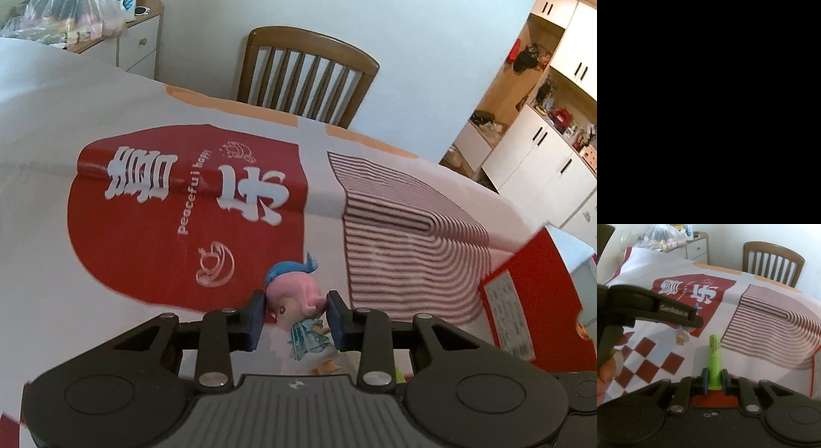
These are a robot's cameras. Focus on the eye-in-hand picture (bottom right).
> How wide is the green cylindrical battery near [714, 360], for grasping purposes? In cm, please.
Close to 1.4 centimeters.
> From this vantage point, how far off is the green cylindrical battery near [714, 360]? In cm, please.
It's 14.1 centimeters away.
